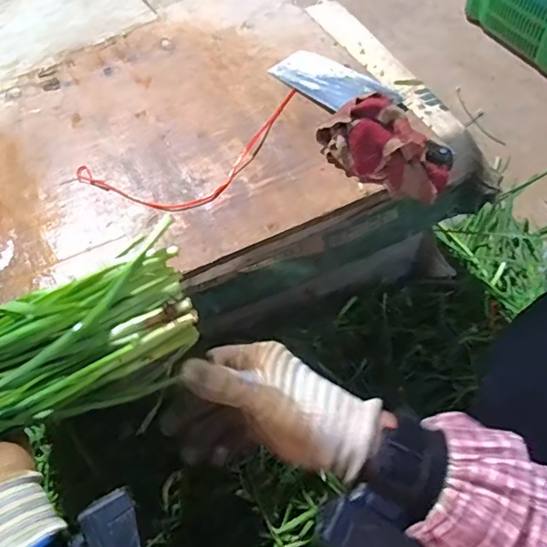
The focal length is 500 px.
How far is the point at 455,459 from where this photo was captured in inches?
13.34

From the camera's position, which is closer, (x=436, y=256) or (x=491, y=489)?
(x=491, y=489)

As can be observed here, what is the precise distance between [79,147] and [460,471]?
0.527 meters

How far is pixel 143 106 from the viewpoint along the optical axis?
643mm

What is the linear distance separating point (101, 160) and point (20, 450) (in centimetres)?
37.7

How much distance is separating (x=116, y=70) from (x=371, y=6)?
1.229 meters

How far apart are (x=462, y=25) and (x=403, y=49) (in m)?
0.208

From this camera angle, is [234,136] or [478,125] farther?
[478,125]

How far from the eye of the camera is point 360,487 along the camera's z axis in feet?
1.145

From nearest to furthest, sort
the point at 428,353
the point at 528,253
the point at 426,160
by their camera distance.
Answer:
the point at 426,160 → the point at 428,353 → the point at 528,253

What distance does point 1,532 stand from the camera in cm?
27.5

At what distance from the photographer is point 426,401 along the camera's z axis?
0.724 metres

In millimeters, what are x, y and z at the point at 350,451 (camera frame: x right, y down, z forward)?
(51, 118, 348)

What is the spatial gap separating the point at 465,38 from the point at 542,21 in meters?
0.257

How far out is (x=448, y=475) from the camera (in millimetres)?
335

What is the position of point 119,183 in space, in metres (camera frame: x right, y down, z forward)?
(-0.181, -0.106, 0.568)

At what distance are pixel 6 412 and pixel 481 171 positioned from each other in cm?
60.8

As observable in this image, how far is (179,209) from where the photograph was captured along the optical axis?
0.549 metres

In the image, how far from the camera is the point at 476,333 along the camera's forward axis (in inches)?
31.49

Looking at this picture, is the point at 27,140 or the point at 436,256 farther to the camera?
the point at 436,256

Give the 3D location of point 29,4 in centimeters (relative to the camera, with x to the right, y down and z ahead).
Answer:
(-81.6, -89.8, 155.1)

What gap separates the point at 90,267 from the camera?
20.05 inches

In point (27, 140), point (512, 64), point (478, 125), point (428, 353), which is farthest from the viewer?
point (512, 64)
